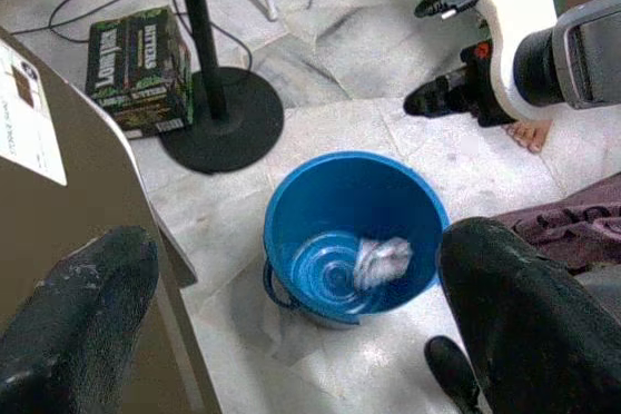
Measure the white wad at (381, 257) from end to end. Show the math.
True span ~ 7.3 cm
Edge pixels: (381, 242), (383, 284)
Span in pixels = sqrt((383 - 381)**2 + (284 - 242)**2) = 42 px
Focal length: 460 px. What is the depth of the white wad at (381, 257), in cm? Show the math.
Distance from the camera = focal length * true span / span in pixels = 460 * 7.3 / 42 = 80.0 cm
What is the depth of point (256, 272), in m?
0.878
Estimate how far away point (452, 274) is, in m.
0.097
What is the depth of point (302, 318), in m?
0.838
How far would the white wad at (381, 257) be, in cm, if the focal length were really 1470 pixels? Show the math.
Distance from the camera = focal length * true span / span in pixels = 1470 * 7.3 / 42 = 255.5 cm
